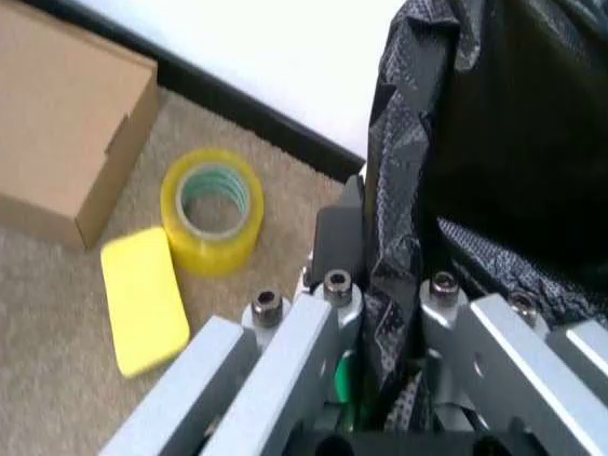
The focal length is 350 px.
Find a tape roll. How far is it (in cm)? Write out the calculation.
Location: (207, 253)
Edges: (161, 212), (262, 212)
Size in the image = 262 - 161 = 101 px
Physical size: about 11.7 cm
Distance = focal length * physical size / size in the image = 350 * 11.7 / 101 = 40.5 cm
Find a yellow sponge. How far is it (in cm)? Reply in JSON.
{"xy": [150, 329], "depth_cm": 36.0}
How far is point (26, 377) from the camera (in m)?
0.332
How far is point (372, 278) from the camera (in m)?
0.103
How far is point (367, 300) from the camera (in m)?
0.100
